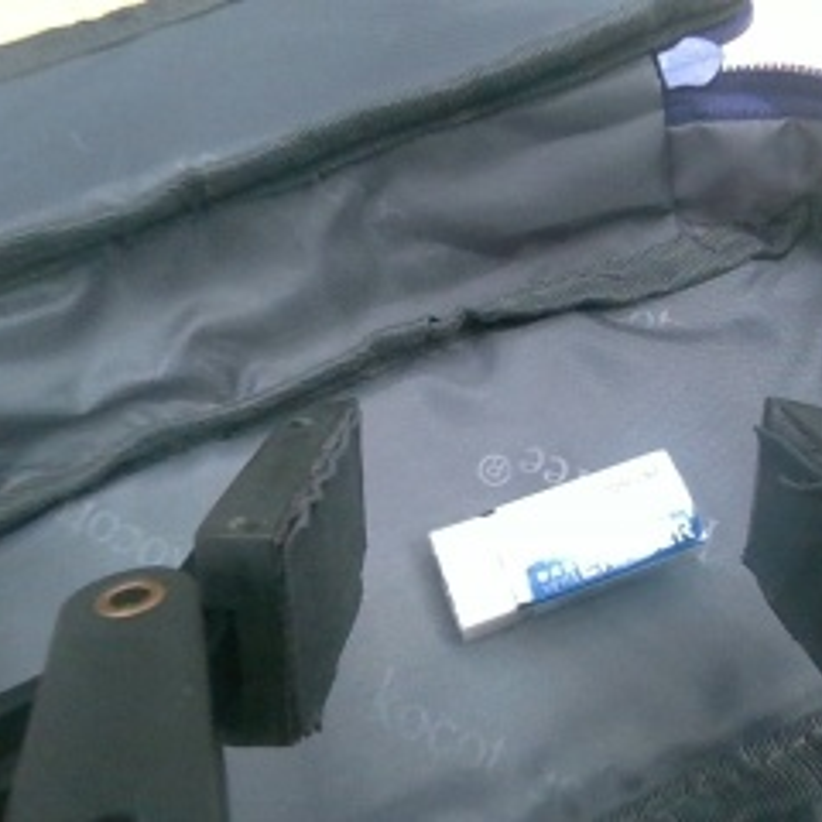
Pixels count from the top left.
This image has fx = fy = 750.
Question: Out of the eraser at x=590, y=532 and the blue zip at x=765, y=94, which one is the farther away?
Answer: blue zip

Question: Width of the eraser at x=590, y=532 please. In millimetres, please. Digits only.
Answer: 17

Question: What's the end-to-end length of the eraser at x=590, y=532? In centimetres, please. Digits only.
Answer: 4.2

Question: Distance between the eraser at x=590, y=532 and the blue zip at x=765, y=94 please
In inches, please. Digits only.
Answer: 3.7

